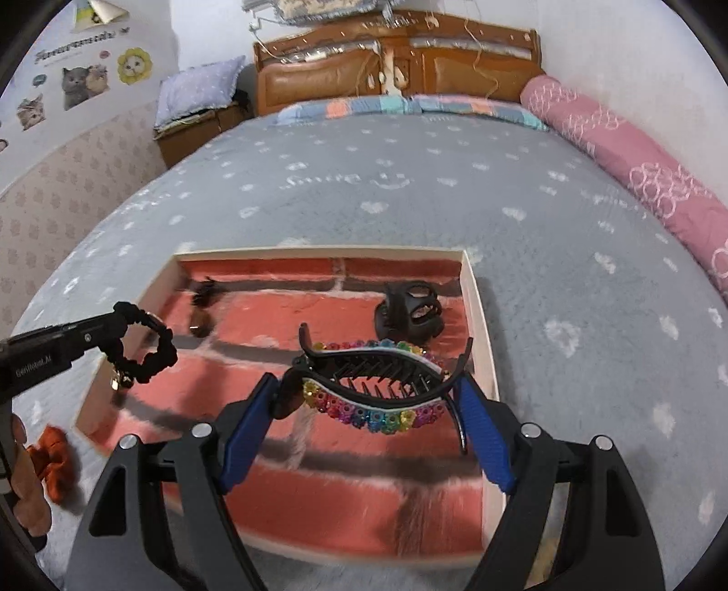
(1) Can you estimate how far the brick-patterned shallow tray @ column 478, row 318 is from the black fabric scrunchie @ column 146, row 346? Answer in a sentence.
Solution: The distance is about 12in.
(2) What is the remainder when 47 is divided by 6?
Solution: The remainder is 5
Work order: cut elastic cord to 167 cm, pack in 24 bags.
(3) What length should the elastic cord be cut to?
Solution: The elastic cord should be cut to 167 cm.
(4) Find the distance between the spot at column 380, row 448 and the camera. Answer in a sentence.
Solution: I'd say 6in.
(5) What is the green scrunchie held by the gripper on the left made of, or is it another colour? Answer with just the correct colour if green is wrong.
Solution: Black
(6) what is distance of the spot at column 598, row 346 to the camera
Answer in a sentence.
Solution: It's 7in away.
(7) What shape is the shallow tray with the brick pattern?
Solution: Roughly rectangular
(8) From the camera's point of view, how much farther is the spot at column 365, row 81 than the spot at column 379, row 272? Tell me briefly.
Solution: by 38in
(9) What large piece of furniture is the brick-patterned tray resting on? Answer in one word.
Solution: Bed
